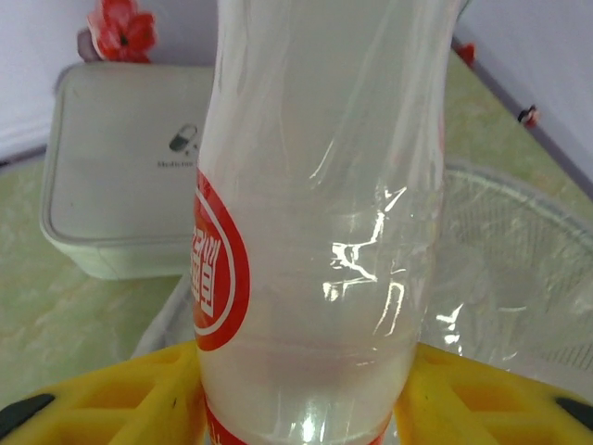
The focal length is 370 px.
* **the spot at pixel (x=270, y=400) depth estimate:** 3in
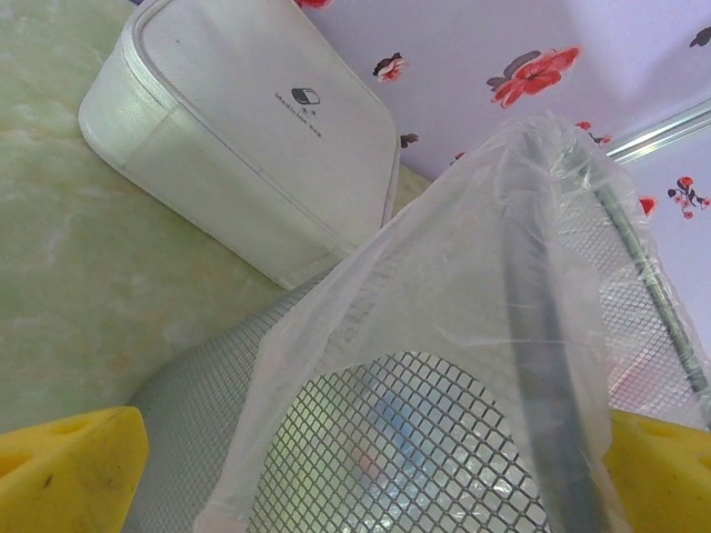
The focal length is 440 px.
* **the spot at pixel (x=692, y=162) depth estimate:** 28in
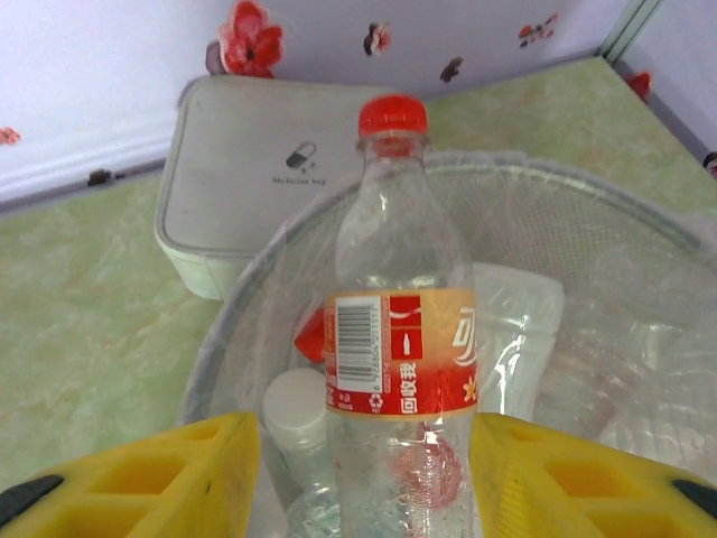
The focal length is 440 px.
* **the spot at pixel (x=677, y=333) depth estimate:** 9in
